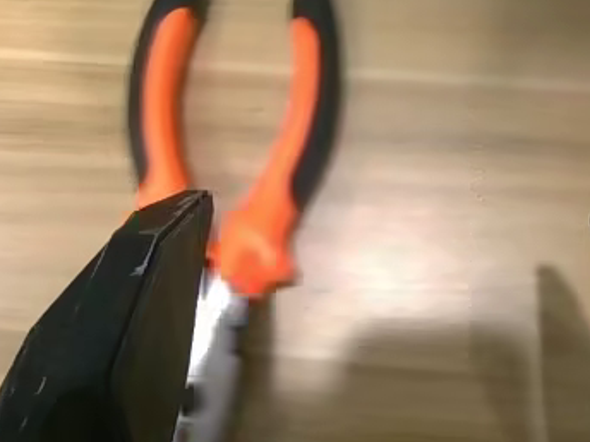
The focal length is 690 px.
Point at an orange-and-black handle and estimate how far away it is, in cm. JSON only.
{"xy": [249, 256], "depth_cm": 17.7}
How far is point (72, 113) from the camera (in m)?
0.203
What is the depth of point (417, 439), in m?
0.174
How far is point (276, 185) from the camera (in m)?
0.183
